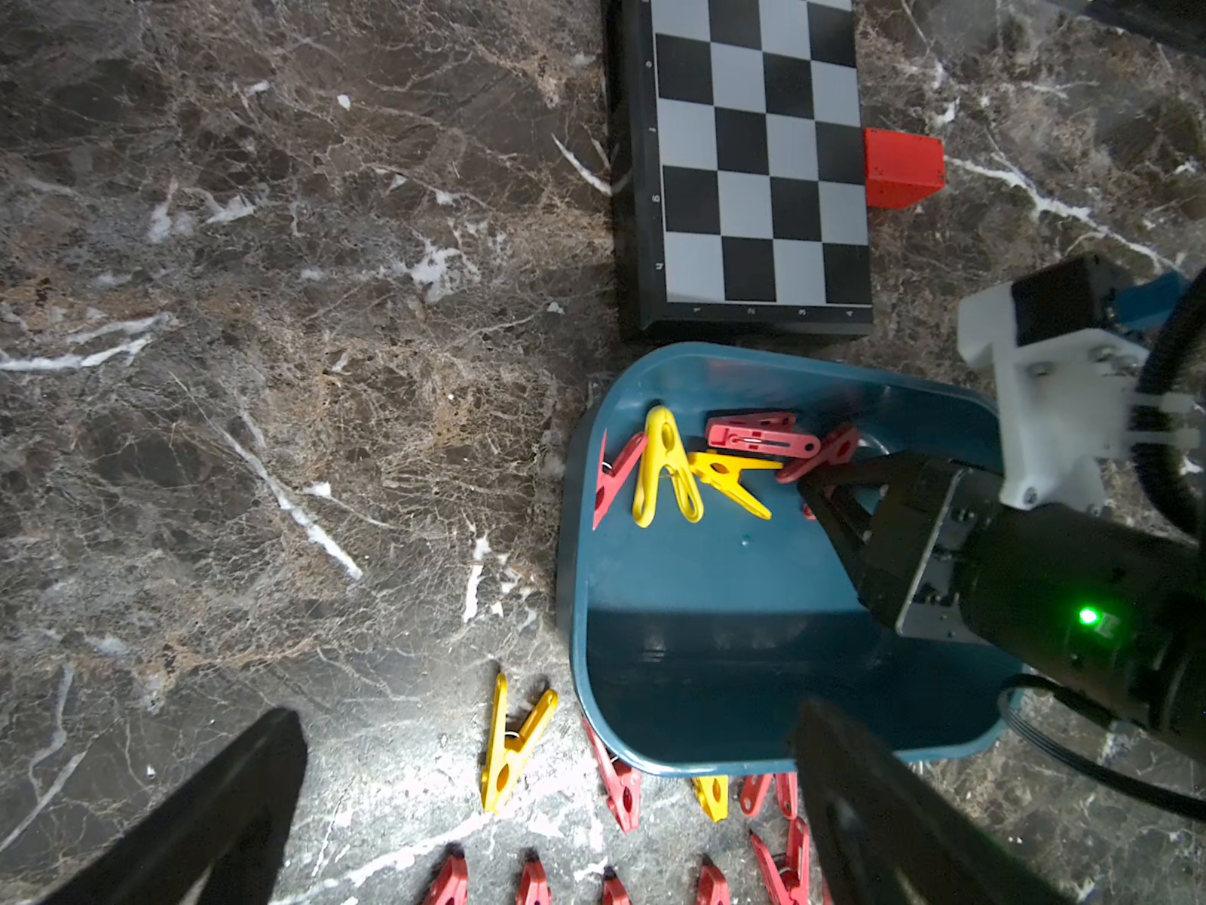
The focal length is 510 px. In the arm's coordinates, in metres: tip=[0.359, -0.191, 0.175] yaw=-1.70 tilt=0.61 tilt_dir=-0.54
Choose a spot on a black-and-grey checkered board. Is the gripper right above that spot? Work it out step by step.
Black-and-grey checkered board: pixel (759, 118)
Spot straight below the gripper: (453, 579)
Error right in the image: about 0.153 m
Error up in the image: about 0.225 m
Image right, in the arm's axes = (cos(yaw), sin(yaw)) = (cos(-1.70), sin(-1.70)) = (-0.129, -0.992)
Image up, in the arm's axes = (-sin(yaw), cos(yaw)) = (0.992, -0.129)
Move = error right * image right + error up * image up = 0.153 * (-0.129, -0.992) + 0.225 * (0.992, -0.129) = (0.203, -0.181) m
New position = tip + move = (0.359, -0.191) + (0.203, -0.181) = (0.562, -0.372) m
Distance to move = sqrt(0.203^2 + (-0.181)^2) = 0.272 m
Lined up (within 0.02 m)? 0.272 >= 0.02, so no
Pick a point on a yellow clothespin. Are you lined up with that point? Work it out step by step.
Yellow clothespin: pixel (507, 759)
Spot straight below the gripper: (453, 579)
Error right in the image: about 0.024 m
Error up in the image: about -0.077 m
Image right, in the arm's axes = (cos(yaw), sin(yaw)) = (cos(-1.70), sin(-1.70)) = (-0.129, -0.992)
Image up, in the arm's axes = (-sin(yaw), cos(yaw)) = (0.992, -0.129)
Move = error right * image right + error up * image up = 0.024 * (-0.129, -0.992) + (-0.077) * (0.992, -0.129) = (-0.079, -0.014) m
New position = tip + move = (0.359, -0.191) + (-0.079, -0.014) = (0.280, -0.205) m
Distance to move = sqrt((-0.079)^2 + (-0.014)^2) = 0.080 m
Lined up (within 0.02 m)? 0.080 >= 0.02, so no
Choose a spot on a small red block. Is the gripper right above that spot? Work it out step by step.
Small red block: pixel (904, 161)
Spot straight below the gripper: (453, 579)
Error right in the image: about 0.254 m
Error up in the image: about 0.219 m
Image right, in the arm's axes = (cos(yaw), sin(yaw)) = (cos(-1.70), sin(-1.70)) = (-0.129, -0.992)
Image up, in the arm's axes = (-sin(yaw), cos(yaw)) = (0.992, -0.129)
Move = error right * image right + error up * image up = 0.254 * (-0.129, -0.992) + 0.219 * (0.992, -0.129) = (0.184, -0.280) m
New position = tip + move = (0.359, -0.191) + (0.184, -0.280) = (0.543, -0.471) m
Distance to move = sqrt(0.184^2 + (-0.280)^2) = 0.335 m
Lined up (within 0.02 m)? 0.335 >= 0.02, so no
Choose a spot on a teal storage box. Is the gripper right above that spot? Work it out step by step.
Teal storage box: pixel (714, 620)
Spot straight below the gripper: (453, 579)
Error right in the image: about 0.140 m
Error up in the image: about -0.026 m
Image right, in the arm's axes = (cos(yaw), sin(yaw)) = (cos(-1.70), sin(-1.70)) = (-0.129, -0.992)
Image up, in the arm's axes = (-sin(yaw), cos(yaw)) = (0.992, -0.129)
Move = error right * image right + error up * image up = 0.140 * (-0.129, -0.992) + (-0.026) * (0.992, -0.129) = (-0.044, -0.136) m
New position = tip + move = (0.359, -0.191) + (-0.044, -0.136) = (0.315, -0.327) m
Distance to move = sqrt((-0.044)^2 + (-0.136)^2) = 0.143 m
Lined up (within 0.02 m)? 0.143 >= 0.02, so no
